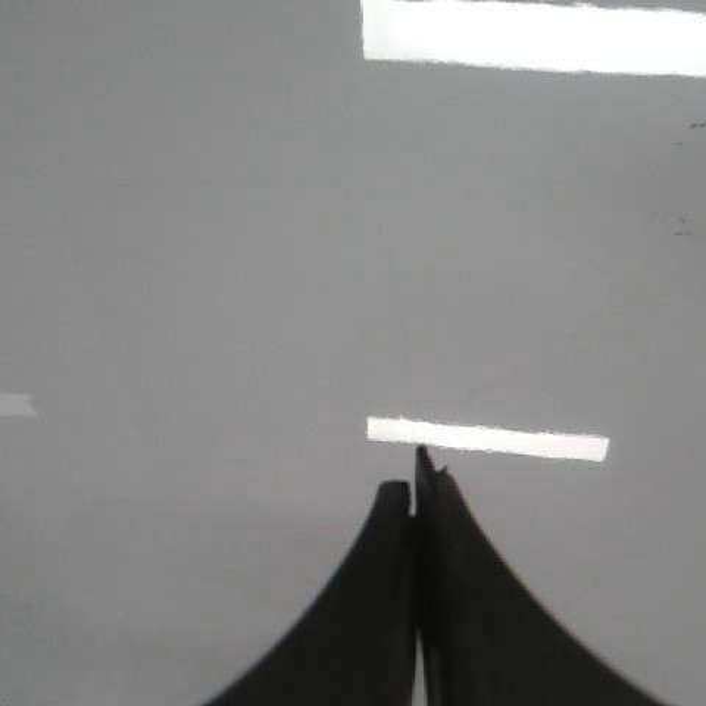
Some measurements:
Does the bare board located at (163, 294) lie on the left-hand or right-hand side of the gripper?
left
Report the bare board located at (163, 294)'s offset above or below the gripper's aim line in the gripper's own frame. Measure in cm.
down: 3.5 cm
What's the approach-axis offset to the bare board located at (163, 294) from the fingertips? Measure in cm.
24.3 cm
